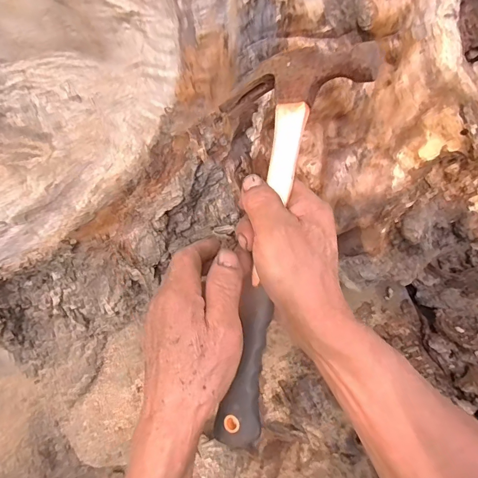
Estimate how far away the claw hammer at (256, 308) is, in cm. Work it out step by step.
Edges: (362, 41), (230, 448)
Real size across the line of sight ≈ 35.4 cm
Size in pixels = sqrt((362 - 230)^2 + (448 - 41)^2) = 428 px
Focal length ≈ 370 px
Depth = focal length * real size / size in pixels = 370 * 35.4 / 428 = 30.6 cm
